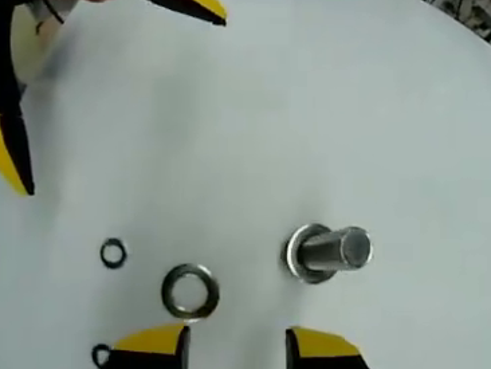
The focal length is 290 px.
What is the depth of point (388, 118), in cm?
20.1
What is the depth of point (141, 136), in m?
0.184
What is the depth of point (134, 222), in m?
0.172
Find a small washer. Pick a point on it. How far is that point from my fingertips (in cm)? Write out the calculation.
Where the fingertips would meet: pixel (234, 336), depth ≈ 12.5 cm
Small washer: pixel (191, 314), depth ≈ 16.2 cm
Ahead = object depth - fingertip depth = 16.2 - 12.5 = 3.7 cm
Right of the fingertips ≈ -2.5 cm
Down from the fingertips ≈ 0.4 cm
Total distance = √(ahead² + right² + down²) = √(3.7² + (-2.5)² + 0.4²) = 4.5 cm
